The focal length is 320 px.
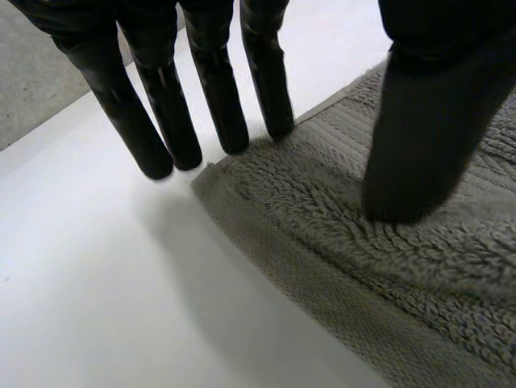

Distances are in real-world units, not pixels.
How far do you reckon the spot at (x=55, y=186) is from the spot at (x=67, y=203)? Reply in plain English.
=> The segment joining the spot at (x=55, y=186) and the spot at (x=67, y=203) has a length of 1.8 inches.
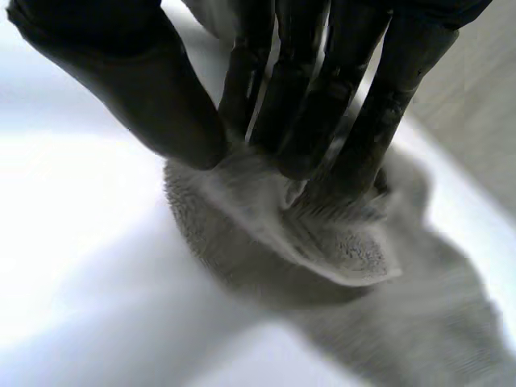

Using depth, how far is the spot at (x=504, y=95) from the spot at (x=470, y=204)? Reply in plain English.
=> distance from the spot at (x=504, y=95) to the spot at (x=470, y=204) is roughly 8.4 inches
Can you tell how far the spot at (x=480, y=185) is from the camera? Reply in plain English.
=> The distance between the lens and the spot at (x=480, y=185) is 23.9 inches.
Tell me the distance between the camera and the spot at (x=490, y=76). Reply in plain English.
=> The spot at (x=490, y=76) lies at roughly 22.8 inches from the camera.
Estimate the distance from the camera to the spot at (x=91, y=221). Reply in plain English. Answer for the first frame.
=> From the look of it, the spot at (x=91, y=221) is 9.0 inches from the camera.
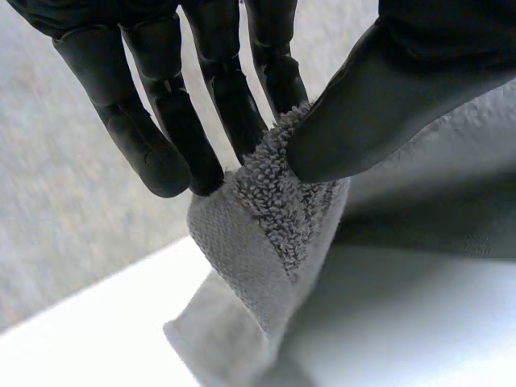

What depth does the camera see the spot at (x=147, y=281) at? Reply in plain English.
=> Measured from the camera, the spot at (x=147, y=281) is 21.9 inches away.
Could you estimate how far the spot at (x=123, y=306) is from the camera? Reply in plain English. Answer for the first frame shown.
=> From where the picture was taken, the spot at (x=123, y=306) is about 6.5 inches away.
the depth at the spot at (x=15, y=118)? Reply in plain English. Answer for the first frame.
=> The camera sees the spot at (x=15, y=118) at a depth of 18.6 inches.
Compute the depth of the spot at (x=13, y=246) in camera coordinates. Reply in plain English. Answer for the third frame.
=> The camera sees the spot at (x=13, y=246) at a depth of 23.0 inches.
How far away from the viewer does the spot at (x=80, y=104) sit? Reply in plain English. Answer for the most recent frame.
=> The camera is separated from the spot at (x=80, y=104) by 23.6 inches.
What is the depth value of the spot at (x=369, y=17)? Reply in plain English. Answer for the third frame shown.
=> The depth of the spot at (x=369, y=17) is 32.7 inches.
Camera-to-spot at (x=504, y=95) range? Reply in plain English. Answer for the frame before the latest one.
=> The z-distance from the camera to the spot at (x=504, y=95) is 22.3 inches.
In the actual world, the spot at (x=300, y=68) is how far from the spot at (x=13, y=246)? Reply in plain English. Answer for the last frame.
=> The vector from the spot at (x=300, y=68) to the spot at (x=13, y=246) has a length of 28.2 inches.
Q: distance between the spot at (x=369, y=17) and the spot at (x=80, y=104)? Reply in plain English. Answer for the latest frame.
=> Straight-line distance, the spot at (x=369, y=17) to the spot at (x=80, y=104): 29.1 inches.
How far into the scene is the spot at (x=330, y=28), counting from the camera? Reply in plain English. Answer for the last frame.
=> The z-distance from the camera to the spot at (x=330, y=28) is 31.0 inches.
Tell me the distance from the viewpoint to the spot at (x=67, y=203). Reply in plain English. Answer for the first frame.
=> Along the camera's viewing axis, the spot at (x=67, y=203) is 10.3 inches out.
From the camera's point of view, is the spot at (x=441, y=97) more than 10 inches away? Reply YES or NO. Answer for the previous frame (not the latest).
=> YES
